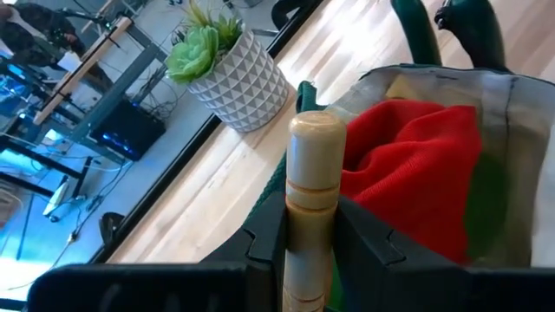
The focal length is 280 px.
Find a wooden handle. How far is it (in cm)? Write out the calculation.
Position in the image: (316, 128)
Edge pixels: (288, 209), (334, 214)
Size in pixels = √((334 - 288)² + (214 - 209)²) = 46 px
Real size ≈ 1.4 cm
Distance from the camera = focal length × real size / size in pixels = 280 × 1.4 / 46 = 8.5 cm
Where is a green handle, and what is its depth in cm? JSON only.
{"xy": [421, 34], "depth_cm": 15.8}
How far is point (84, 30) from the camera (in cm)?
298.2
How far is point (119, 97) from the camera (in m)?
2.676
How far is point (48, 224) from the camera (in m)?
3.285
